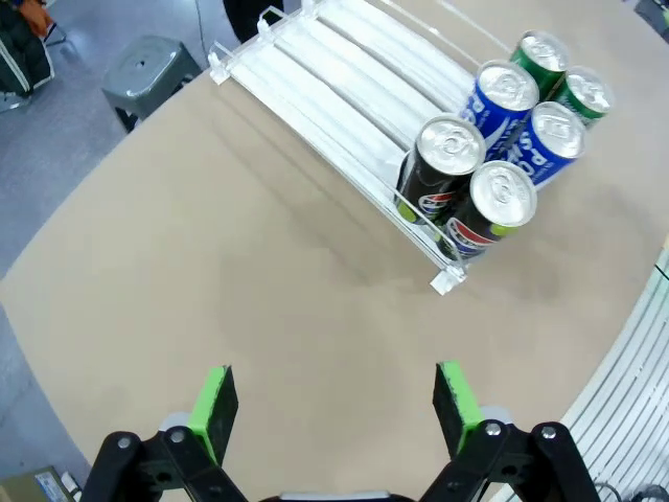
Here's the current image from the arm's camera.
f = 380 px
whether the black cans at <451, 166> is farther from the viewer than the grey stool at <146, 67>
no
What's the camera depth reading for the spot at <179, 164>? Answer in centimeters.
39.4
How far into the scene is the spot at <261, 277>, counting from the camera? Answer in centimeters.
36.5
